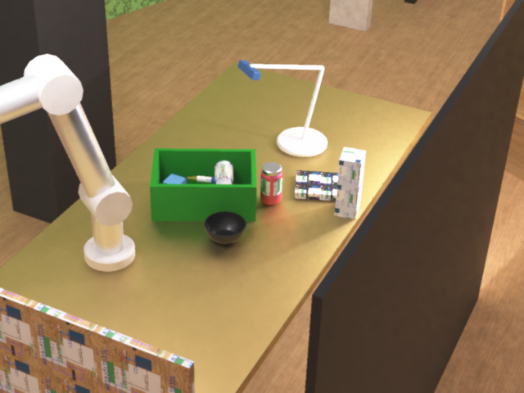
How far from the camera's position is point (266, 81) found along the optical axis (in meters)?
3.489

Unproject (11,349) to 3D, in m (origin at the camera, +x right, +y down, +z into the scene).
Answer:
(-0.556, 0.340, 2.159)

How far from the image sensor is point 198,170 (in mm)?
2915

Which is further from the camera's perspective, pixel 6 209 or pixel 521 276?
pixel 6 209

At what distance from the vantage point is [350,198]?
2.782 m

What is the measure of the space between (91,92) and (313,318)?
243.6 cm

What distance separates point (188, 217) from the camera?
9.130ft

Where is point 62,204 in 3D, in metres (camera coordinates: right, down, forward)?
(-0.811, 0.032, 3.947)

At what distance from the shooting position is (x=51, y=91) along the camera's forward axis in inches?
87.55

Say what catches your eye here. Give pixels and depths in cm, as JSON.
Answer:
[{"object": "bowl", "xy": [225, 227], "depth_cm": 275.6}, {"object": "jar", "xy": [271, 183], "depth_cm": 281.5}]

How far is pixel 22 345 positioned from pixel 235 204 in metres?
0.831

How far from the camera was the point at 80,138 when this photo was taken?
2.352 metres

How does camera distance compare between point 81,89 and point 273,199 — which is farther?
point 273,199

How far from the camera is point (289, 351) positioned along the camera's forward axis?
3.424 m

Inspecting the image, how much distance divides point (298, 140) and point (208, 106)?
38.5 centimetres

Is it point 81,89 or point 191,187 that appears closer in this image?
point 81,89

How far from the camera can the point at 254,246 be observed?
2704mm

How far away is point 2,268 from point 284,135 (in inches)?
40.49
